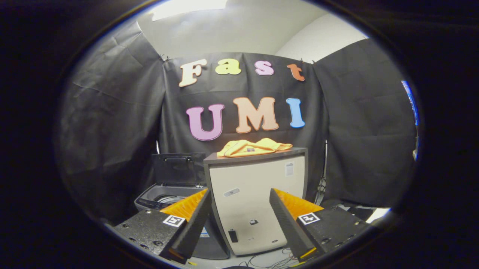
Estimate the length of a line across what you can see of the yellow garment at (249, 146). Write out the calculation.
Physical size ≈ 27.2 cm
Edge pixels: (221, 149), (290, 144)
Apparent size = √((290 - 221)² + (149 - 144)²) = 69 px
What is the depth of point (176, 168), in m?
0.61
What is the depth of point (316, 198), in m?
1.06
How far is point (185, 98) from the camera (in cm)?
86.6
